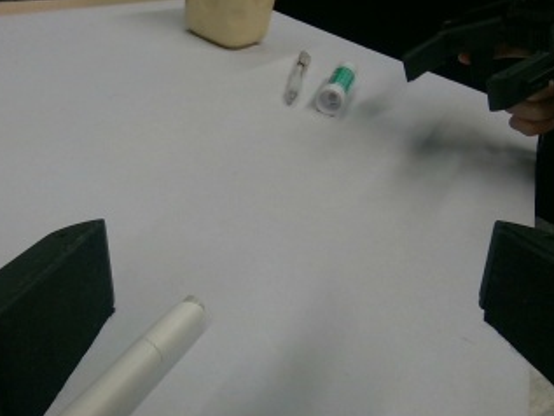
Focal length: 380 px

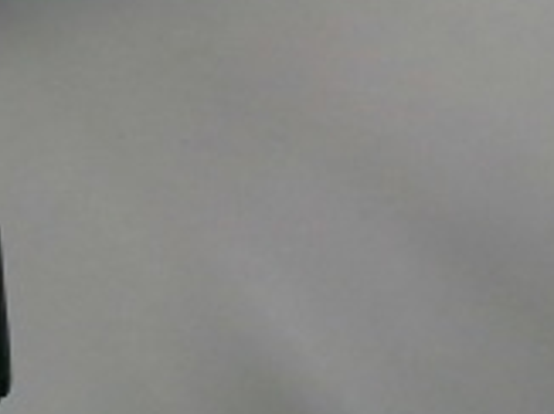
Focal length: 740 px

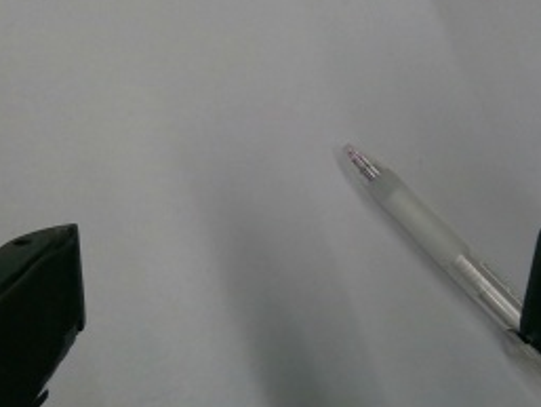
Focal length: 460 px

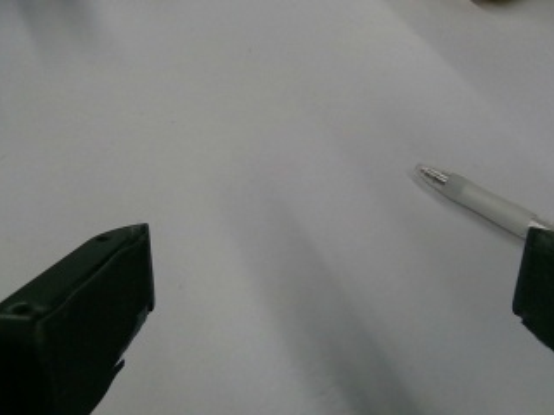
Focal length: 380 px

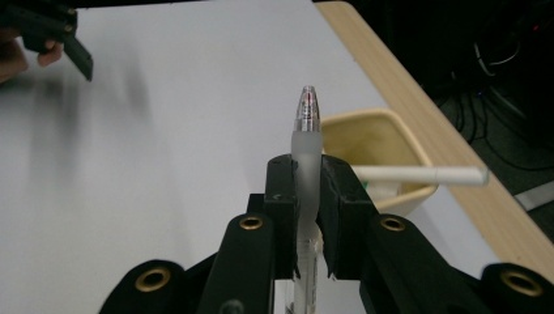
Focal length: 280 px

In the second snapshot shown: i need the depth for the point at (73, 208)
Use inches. 8.6 inches
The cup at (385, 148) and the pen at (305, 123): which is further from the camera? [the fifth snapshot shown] the cup
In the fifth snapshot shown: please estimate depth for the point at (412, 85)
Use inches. 17.1 inches
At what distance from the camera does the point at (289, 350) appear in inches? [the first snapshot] 6.5 inches
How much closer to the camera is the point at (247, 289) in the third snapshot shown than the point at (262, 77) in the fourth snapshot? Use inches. 2.3 inches
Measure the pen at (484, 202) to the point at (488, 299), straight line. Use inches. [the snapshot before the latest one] 1.7 inches
